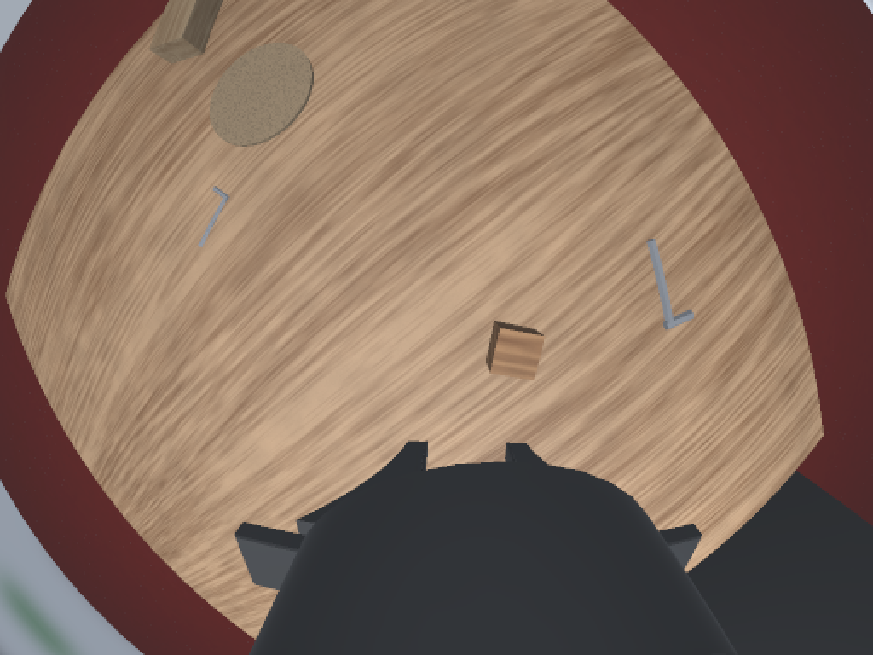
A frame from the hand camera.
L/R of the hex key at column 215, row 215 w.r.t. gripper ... left
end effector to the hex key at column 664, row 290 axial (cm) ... 10.4
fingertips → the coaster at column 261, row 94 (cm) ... 27.0
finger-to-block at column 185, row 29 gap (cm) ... 35.6
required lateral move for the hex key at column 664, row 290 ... right
